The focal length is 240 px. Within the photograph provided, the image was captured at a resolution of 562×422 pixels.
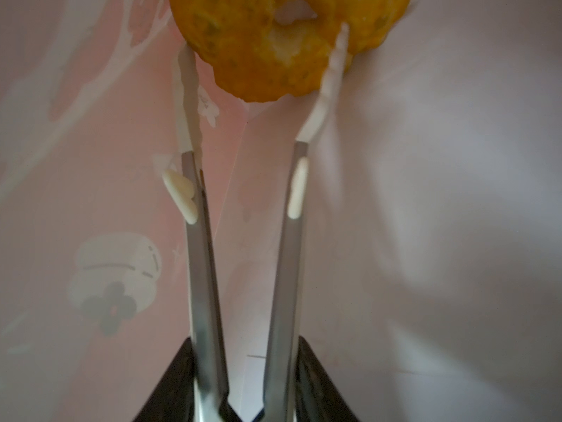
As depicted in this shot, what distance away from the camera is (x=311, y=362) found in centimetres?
7.5

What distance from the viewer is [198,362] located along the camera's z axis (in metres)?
0.073

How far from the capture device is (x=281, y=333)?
90 mm

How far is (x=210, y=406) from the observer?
2.81 inches

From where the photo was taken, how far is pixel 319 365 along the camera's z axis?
75 mm
